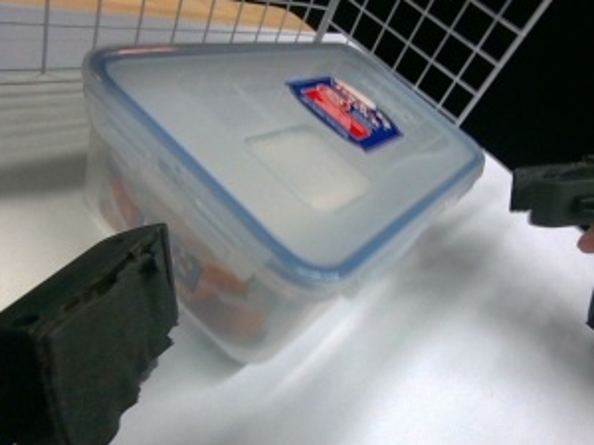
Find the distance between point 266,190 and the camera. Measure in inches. 6.0 inches
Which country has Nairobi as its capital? Kenya
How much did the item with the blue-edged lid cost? The photo can't show what it cost, so I can't tell.
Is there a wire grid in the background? Yes, there is a wire grid in the background.
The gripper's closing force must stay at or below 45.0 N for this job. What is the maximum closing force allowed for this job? The maximum closing force allowed is 45.0 N.
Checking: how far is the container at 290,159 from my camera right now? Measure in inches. 6.7 inches
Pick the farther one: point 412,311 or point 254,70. point 412,311
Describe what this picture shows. A clear plastic container with a blue-edged lid and a red-and-blue label sits on a white surface, with dark gripper fingers at the sides of the view.
